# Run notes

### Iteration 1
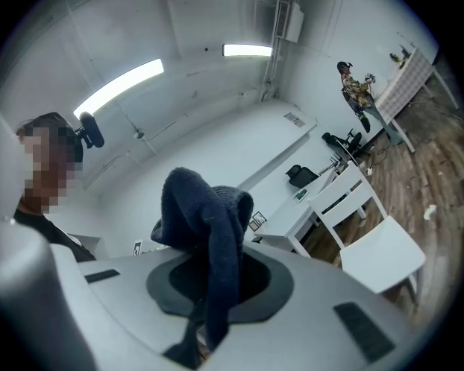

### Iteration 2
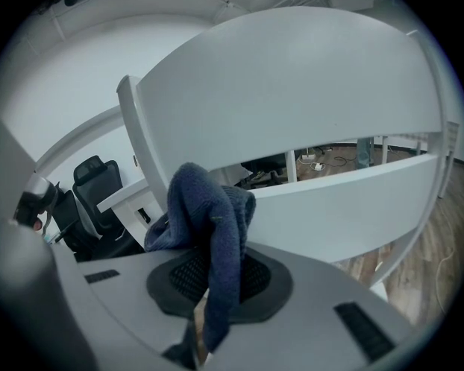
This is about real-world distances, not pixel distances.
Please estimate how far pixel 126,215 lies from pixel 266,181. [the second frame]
approx 4.1 feet
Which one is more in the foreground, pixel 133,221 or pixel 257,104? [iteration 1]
I'd say pixel 133,221.
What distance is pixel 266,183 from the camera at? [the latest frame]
Around 4.2 feet.
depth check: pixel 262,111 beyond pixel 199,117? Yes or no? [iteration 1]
Yes
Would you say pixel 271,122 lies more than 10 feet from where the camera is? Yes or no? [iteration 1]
No
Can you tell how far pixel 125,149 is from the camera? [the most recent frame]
I'd estimate 2.7 feet.
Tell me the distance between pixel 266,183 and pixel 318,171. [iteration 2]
Roughly 2.7 feet in a straight line.
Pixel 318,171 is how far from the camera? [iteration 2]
Estimated at 4.4 feet.
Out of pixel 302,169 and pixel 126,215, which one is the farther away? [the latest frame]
Pixel 302,169 is the farther one.
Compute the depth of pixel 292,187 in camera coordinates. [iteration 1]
Maybe 6.2 feet.
